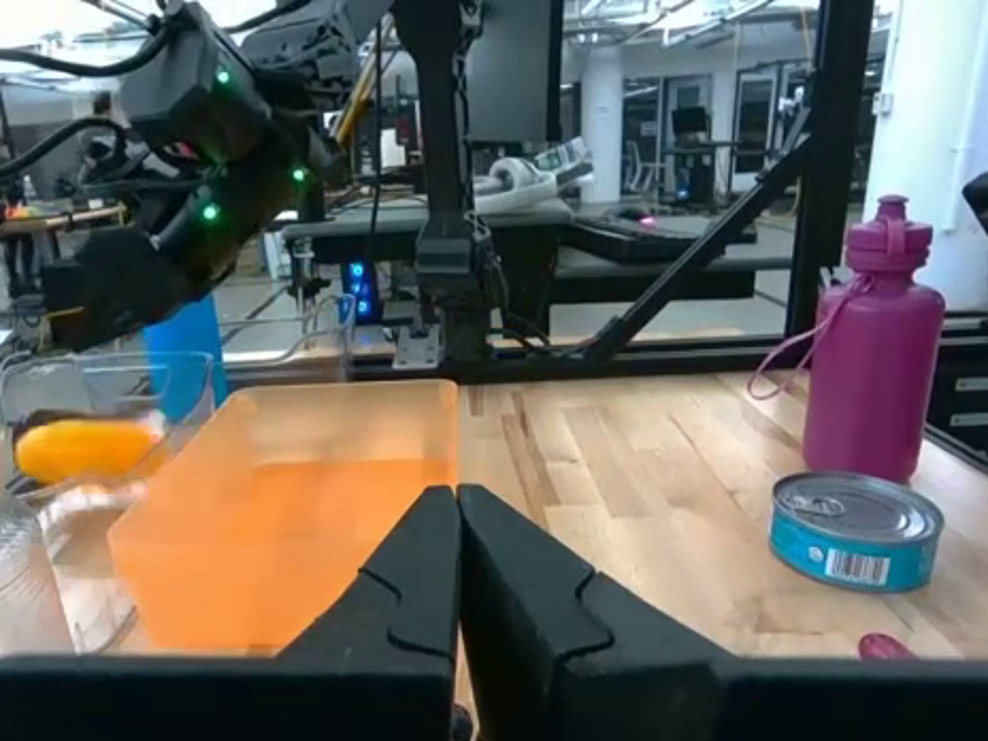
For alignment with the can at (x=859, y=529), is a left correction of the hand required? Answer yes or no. No.
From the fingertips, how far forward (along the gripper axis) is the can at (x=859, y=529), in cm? Roughly 23.6 cm.
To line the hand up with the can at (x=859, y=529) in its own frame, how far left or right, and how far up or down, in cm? 24.8 cm right, 14.7 cm down.
